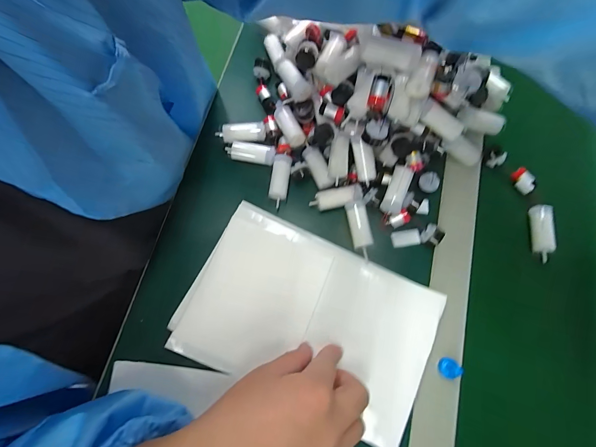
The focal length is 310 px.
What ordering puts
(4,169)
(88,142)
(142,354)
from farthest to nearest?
(142,354) > (88,142) > (4,169)

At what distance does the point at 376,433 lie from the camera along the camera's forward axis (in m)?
0.276

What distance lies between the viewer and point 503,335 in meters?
0.554

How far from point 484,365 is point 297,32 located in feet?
1.942

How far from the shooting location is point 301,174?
34.6cm

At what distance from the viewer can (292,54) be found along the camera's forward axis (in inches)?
14.12

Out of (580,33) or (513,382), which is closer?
(580,33)

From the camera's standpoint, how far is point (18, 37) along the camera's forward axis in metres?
0.136

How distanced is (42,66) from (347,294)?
0.287m

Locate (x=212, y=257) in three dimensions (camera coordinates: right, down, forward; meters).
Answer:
(-0.092, 0.037, 0.335)

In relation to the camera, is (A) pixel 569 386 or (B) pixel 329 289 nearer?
(B) pixel 329 289

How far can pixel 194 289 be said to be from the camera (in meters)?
0.324

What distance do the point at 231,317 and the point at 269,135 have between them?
207 mm

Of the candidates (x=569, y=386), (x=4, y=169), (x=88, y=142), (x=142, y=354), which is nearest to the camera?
(x=4, y=169)

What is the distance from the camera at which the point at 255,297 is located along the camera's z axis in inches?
12.82

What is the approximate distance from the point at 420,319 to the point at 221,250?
0.713ft

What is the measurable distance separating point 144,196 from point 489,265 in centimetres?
58.7

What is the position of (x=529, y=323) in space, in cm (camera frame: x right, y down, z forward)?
(40.5, 17.5, 54.5)

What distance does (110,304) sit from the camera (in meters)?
0.289

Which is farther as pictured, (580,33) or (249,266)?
(249,266)

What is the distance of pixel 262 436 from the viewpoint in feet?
0.650

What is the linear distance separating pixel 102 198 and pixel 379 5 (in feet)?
0.783

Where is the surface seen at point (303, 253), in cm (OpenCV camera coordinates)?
(0.6, 3.2, 33.3)
